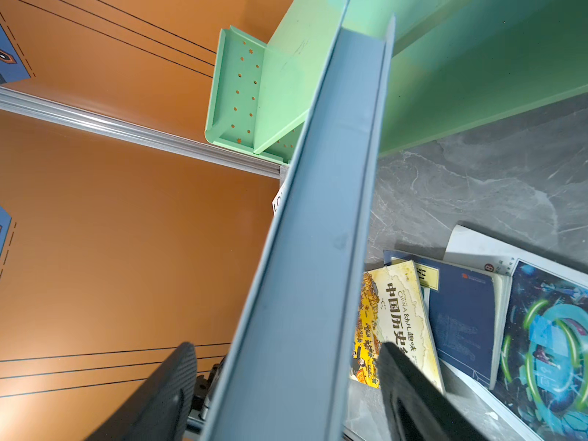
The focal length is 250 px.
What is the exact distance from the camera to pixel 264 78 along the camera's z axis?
1.446 feet

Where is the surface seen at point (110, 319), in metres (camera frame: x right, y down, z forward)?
(-0.527, 0.267, 0.698)

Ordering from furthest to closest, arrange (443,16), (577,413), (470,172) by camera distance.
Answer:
1. (470,172)
2. (577,413)
3. (443,16)

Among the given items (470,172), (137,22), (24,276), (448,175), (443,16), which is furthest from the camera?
(24,276)

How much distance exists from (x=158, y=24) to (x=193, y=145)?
16.97 inches

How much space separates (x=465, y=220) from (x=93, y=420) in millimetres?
967

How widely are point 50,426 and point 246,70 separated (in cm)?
91.4

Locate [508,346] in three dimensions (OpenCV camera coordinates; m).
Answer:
(0.262, 0.144, 0.318)

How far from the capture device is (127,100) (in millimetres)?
681

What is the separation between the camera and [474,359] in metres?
0.330

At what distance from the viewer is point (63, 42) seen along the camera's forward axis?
20.08 inches

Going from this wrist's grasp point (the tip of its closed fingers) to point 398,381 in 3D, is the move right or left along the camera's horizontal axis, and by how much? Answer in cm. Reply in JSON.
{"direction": "right", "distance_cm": 3.7}

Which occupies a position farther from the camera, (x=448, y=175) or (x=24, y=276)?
(x=24, y=276)

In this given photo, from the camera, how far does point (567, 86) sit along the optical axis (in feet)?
0.690

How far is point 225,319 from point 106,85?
0.741m

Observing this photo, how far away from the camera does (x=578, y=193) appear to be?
28.6 centimetres

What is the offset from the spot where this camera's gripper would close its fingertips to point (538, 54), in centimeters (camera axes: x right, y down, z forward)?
(22.6, -18.9, 13.3)

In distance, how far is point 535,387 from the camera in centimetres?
29.3

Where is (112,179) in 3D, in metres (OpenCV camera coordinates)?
(-0.573, -0.120, 0.757)

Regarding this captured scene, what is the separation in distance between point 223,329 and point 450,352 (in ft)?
2.286

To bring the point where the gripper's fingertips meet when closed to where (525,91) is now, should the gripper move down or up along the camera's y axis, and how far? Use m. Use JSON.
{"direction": "up", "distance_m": 0.160}

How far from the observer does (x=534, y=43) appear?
232mm

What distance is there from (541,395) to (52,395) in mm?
973

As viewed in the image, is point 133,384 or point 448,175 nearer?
point 448,175

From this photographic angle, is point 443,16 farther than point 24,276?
No

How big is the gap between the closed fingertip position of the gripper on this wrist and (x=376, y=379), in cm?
45.4

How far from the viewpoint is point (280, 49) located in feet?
1.261
